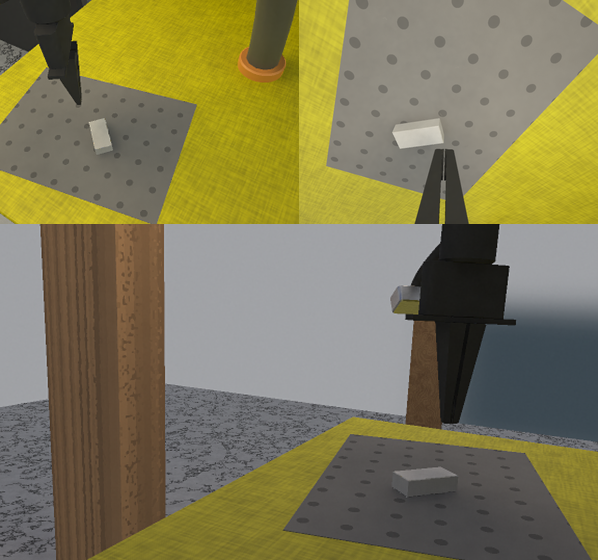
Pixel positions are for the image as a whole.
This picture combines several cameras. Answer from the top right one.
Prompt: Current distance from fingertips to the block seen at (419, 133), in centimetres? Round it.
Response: Around 6 cm to the block seen at (419, 133).

